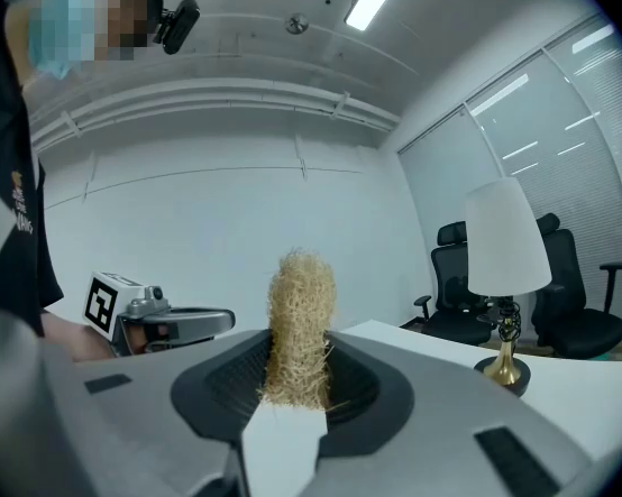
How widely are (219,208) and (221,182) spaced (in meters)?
0.283

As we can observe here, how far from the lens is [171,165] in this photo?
1328 mm

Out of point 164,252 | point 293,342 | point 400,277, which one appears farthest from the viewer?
point 400,277

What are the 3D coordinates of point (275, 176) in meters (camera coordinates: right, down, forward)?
(-0.371, -0.773, 1.714)

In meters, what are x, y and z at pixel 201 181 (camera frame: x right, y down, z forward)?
(-1.075, -0.677, 1.426)

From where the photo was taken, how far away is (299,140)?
1.909m

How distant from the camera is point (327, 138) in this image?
6.842 feet

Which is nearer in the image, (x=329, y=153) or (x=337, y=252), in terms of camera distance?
(x=337, y=252)

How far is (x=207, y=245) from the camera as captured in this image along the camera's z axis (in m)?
1.367

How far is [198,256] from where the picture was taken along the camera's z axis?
132.4cm

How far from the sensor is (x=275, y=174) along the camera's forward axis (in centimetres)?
171.8

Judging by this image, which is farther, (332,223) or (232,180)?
(332,223)

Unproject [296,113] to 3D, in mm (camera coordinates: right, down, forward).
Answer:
(-166, -1884, 2007)

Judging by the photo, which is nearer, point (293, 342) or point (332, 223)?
point (293, 342)

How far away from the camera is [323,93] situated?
1.422 m

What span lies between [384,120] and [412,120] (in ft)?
1.310

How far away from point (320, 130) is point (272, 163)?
95.0cm

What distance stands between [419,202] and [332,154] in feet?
4.256

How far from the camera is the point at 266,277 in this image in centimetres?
151.0

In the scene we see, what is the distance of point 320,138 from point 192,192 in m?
1.707

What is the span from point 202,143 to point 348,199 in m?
1.803

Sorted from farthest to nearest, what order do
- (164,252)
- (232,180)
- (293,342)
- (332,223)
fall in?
(332,223) > (232,180) > (164,252) > (293,342)

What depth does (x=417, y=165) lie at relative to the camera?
1926 mm
